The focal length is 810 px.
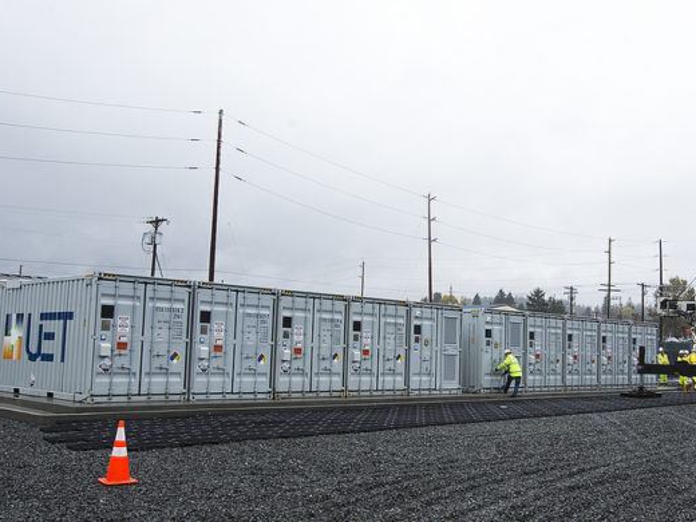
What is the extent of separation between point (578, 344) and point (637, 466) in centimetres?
1541

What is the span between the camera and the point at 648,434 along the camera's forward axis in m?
12.1

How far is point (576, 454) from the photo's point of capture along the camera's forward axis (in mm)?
9909

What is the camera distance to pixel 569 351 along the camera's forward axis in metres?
23.6

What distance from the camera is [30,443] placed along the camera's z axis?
10764 millimetres

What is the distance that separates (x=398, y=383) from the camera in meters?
19.3

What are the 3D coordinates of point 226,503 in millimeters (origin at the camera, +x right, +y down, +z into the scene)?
(-1017, 2065, 7014)

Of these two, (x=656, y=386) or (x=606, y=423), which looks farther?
(x=656, y=386)

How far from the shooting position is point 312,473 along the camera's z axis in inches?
338

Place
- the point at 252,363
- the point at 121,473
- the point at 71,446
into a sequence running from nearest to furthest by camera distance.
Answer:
1. the point at 121,473
2. the point at 71,446
3. the point at 252,363

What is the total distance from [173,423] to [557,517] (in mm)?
8189

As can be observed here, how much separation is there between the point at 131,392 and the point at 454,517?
32.5ft

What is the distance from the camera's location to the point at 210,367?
16.1 m

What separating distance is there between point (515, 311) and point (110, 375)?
37.8 feet

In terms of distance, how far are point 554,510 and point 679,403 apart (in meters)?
13.7

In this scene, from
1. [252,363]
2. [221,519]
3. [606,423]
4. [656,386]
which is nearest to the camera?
[221,519]

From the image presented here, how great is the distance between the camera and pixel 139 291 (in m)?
15.4

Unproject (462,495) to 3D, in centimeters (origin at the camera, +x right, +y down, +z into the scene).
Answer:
(105, 215, 735)

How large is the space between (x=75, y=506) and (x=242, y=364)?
378 inches

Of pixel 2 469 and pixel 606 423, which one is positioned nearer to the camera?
pixel 2 469

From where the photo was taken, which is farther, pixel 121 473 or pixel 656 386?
pixel 656 386

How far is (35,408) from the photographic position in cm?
1454

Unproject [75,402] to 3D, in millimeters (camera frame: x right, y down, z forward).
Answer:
(-4769, 2495, 14808)
